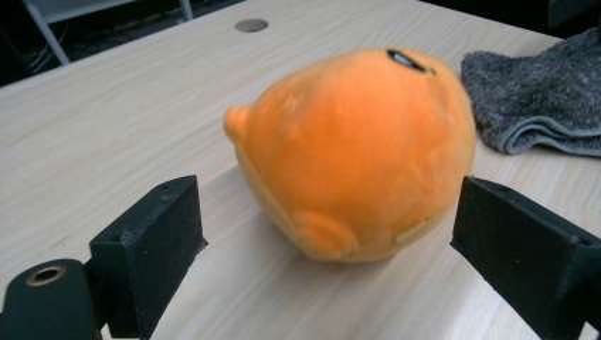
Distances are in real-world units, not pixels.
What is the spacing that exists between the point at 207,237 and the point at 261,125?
11.5cm

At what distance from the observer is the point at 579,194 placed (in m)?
0.234

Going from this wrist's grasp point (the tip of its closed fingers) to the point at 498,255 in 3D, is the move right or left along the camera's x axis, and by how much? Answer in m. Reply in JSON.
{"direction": "right", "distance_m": 0.044}

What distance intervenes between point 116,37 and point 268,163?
219.5 centimetres

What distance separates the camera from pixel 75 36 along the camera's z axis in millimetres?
1787

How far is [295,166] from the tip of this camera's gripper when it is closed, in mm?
22

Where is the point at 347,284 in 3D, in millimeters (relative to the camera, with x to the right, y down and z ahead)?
(30, 71, 191)

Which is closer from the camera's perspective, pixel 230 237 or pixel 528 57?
pixel 230 237

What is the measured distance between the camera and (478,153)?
0.265 metres

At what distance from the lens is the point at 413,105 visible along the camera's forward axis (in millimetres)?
126

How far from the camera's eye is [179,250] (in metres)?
0.082

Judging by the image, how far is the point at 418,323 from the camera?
0.175 meters

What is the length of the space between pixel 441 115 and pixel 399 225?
0.170 ft

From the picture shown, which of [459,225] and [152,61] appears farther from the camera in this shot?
[152,61]

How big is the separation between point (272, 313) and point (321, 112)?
12.4cm

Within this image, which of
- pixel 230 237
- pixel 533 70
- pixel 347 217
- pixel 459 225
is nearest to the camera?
pixel 459 225

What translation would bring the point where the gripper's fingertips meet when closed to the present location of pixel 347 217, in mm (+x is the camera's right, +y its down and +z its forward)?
(11, 13, 17)

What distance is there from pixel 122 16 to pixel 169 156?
2.118 m

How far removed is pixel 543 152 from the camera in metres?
0.265

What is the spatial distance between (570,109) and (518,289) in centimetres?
25.6

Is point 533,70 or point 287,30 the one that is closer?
point 533,70

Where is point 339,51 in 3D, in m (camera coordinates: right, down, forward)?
(0.050, -0.151, 0.392)

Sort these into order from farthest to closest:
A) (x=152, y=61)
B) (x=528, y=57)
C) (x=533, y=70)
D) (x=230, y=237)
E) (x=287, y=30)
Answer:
(x=287, y=30) → (x=152, y=61) → (x=528, y=57) → (x=533, y=70) → (x=230, y=237)

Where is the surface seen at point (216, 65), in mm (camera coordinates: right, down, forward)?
(-103, -127, 374)

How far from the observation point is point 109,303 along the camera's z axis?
6.2 cm

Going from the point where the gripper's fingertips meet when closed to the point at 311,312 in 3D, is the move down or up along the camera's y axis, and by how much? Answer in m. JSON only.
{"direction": "down", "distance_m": 0.076}

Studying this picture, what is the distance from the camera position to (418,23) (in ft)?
1.463
